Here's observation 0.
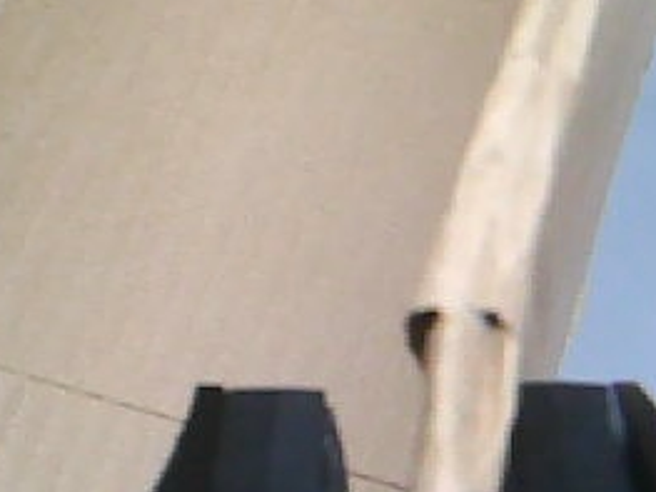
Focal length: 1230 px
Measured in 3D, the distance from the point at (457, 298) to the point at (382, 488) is 8 inches.
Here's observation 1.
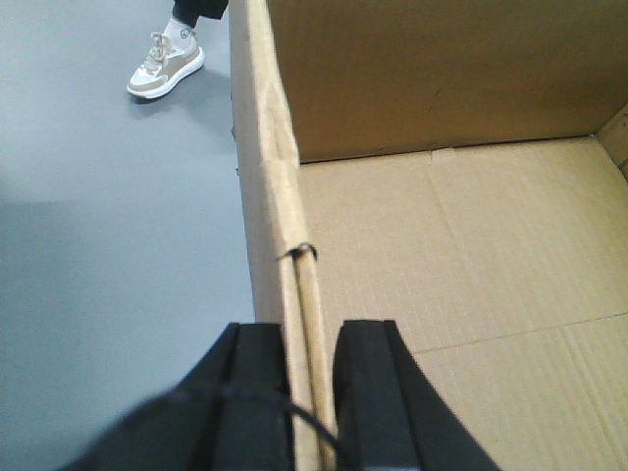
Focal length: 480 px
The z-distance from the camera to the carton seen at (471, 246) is 13 inches.
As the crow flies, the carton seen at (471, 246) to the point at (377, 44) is 6 inches.
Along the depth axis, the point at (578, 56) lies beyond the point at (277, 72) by 7 inches.
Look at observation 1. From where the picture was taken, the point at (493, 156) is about 15 inches away.
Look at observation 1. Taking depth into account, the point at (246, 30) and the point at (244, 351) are 4 inches apart.
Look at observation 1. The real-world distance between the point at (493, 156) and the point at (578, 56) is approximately 4 inches.
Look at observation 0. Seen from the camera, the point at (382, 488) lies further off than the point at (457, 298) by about 8 inches.
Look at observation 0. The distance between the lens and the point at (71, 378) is 12 inches.
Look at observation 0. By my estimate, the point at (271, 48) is 13 inches from the camera.
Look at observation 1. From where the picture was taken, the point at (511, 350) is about 12 inches away.
